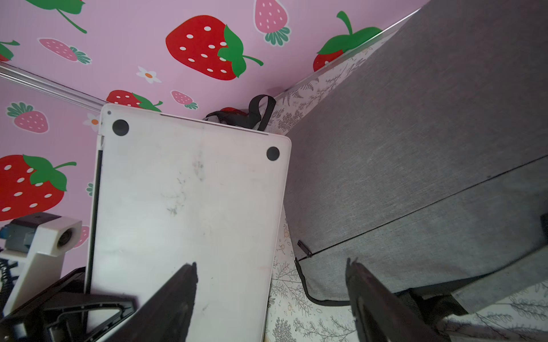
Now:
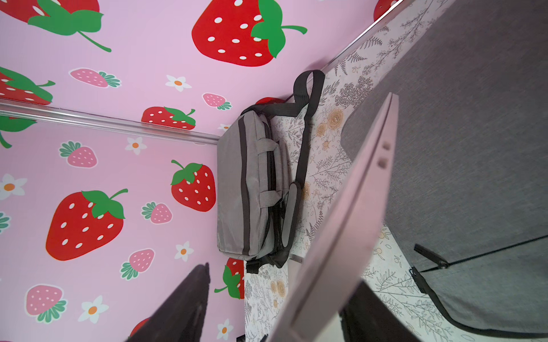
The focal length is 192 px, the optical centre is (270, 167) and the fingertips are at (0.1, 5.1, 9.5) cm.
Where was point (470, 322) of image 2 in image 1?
[316, 296]
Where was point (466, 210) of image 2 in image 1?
[326, 217]
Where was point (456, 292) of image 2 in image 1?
[313, 275]
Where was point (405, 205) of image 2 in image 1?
[298, 211]
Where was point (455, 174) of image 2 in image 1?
[325, 192]
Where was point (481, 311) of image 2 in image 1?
[323, 287]
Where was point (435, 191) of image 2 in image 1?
[314, 202]
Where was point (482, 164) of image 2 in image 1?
[339, 187]
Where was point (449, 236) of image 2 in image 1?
[316, 234]
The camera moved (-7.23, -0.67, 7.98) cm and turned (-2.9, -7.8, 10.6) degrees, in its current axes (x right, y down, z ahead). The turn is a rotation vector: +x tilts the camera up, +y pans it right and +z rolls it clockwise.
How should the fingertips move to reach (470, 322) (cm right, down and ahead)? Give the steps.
Same point in image 1: (316, 296)
Lens distortion: small
Without the rotation = (316, 296) rotated by (2.9, 7.8, -10.6) degrees = (366, 275)
Parallax in x = 366 - 470 = -104 px
Pixels from centre = 366 - 270 = 96 px
Depth = (focal length × move right - pixels from centre × move ahead) / parallax = (192 × (-7.23) - 96 × 7.98) / (-104) = (-1388.16 - 766.08) / (-104) = -2154.24 / (-104) = 20.7 cm
Right of the camera ≈ 21.6 cm
Down from the camera ≈ 15.6 cm
From the fingertips = (right, down, depth) - fingertips = (21.6, 15.6, 20.7) - (0.1, 5.1, 9.5) = (21.5, 10.5, 11.2) cm
Between the fingers? no
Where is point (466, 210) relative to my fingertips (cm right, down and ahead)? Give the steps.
Same point in image 1: (326, 217)
Lens distortion: small
Without the rotation = (326, 217) rotated by (2.9, 7.8, -10.6) degrees = (363, 195)
Parallax in x = 363 - 466 = -103 px
Pixels from centre = 363 - 270 = 93 px
Depth = (focal length × move right - pixels from centre × move ahead) / parallax = (192 × (-7.23) - 93 × 7.98) / (-103) = (-1388.16 - 742.14) / (-103) = -2130.3 / (-103) = 20.7 cm
Right of the camera ≈ 21.2 cm
Down from the camera ≈ 4.3 cm
From the fingertips = (right, down, depth) - fingertips = (21.2, 4.3, 20.7) - (0.1, 5.1, 9.5) = (21.1, -0.8, 11.2) cm
Between the fingers? no
